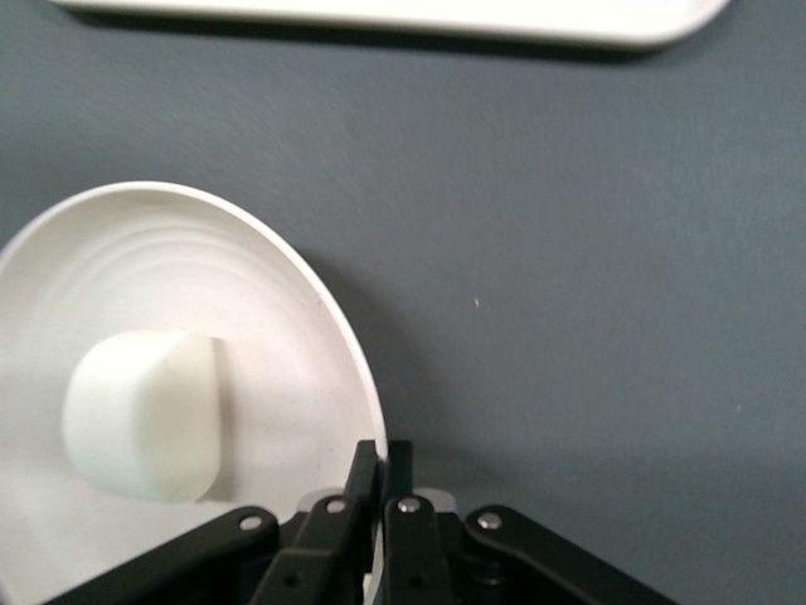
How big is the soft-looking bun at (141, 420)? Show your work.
Physical span ≈ 5.3 cm
Edges: (141, 330), (141, 498)
Span in the image = 498 - 330 = 168 px
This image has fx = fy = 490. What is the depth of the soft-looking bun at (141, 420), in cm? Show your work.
Distance from the camera = focal length * physical span / span in the image = 490 * 5.3 / 168 = 15.5 cm
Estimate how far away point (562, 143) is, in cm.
19.7
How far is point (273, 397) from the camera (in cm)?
17.7
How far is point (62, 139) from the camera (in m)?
0.22
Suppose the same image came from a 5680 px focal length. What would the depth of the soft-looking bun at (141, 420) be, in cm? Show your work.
Distance from the camera = focal length * physical span / span in the image = 5680 * 5.3 / 168 = 179.2 cm
